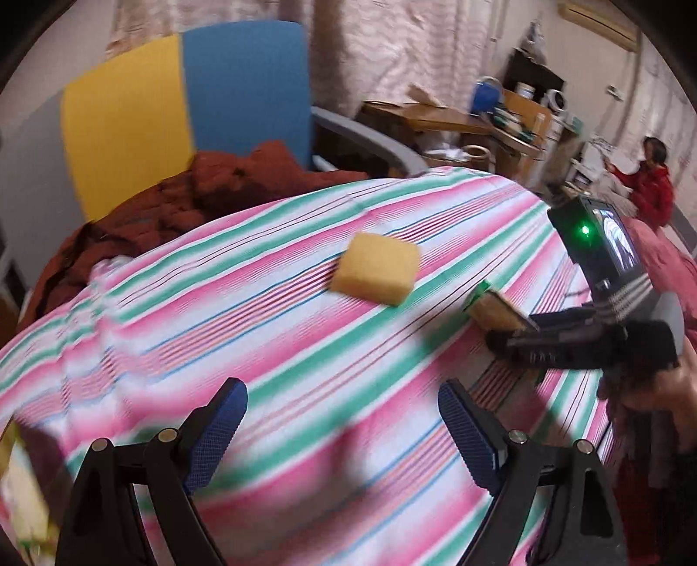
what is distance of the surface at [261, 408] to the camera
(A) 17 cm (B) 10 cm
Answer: A
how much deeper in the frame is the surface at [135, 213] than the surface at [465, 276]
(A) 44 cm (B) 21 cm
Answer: B
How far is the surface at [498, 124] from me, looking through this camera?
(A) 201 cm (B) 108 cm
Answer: B
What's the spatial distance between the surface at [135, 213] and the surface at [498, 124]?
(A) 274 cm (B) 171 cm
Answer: B
